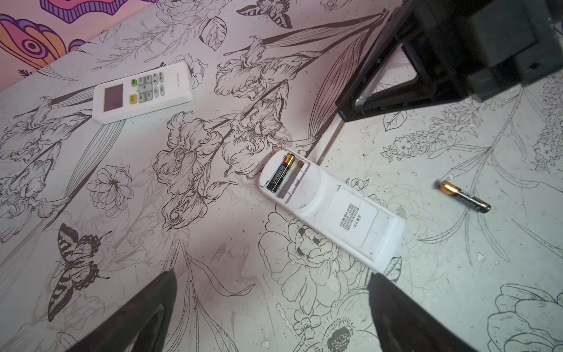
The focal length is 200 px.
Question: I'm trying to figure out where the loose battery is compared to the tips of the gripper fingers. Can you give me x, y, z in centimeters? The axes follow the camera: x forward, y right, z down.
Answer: [10.4, 19.4, -2.7]

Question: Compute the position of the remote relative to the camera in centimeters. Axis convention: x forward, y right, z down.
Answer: [19.7, 6.0, 3.6]

